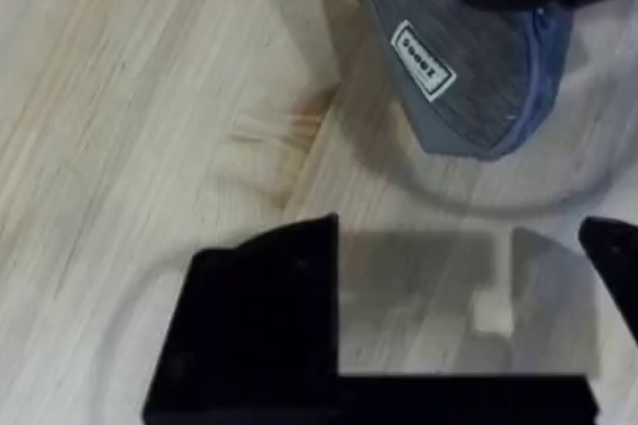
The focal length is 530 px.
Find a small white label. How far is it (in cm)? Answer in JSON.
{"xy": [434, 76], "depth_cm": 25.5}
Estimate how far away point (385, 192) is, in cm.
29.1
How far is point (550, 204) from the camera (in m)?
0.290
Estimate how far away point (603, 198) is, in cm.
29.1
